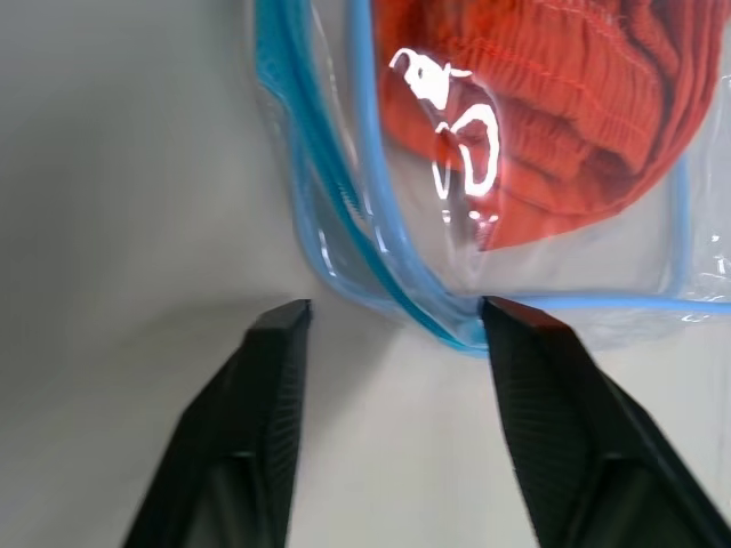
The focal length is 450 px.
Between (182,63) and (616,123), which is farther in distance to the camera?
(616,123)

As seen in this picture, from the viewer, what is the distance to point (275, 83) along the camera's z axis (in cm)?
9.5

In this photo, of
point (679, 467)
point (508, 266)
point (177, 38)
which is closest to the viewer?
point (679, 467)

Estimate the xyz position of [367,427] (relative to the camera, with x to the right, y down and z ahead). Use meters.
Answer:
(0.002, 0.038, 0.110)

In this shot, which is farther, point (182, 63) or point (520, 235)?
point (520, 235)

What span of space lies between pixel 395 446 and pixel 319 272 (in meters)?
0.047

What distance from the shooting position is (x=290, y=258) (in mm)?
102

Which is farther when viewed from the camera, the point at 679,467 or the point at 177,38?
the point at 177,38

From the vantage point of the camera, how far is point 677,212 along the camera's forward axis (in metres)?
0.167

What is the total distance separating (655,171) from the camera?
0.476 ft

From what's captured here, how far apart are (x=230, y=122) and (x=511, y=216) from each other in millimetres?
76

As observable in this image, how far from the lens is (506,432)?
0.292ft

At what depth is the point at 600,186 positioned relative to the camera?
0.136 m

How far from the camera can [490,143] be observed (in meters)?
0.112

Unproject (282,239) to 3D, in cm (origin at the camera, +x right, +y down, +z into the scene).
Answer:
(-1.7, -0.8, 10.1)

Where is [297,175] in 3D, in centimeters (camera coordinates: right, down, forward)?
(-1.4, -2.2, 10.3)

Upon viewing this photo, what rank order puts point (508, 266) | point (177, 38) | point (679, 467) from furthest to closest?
point (508, 266)
point (177, 38)
point (679, 467)

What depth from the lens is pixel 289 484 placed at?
0.074 metres

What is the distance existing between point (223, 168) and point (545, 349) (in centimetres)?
7.1

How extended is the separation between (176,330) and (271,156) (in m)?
0.041

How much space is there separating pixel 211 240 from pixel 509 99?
0.252 ft

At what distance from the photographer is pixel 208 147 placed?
0.301 feet

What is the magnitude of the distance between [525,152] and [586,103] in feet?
0.068
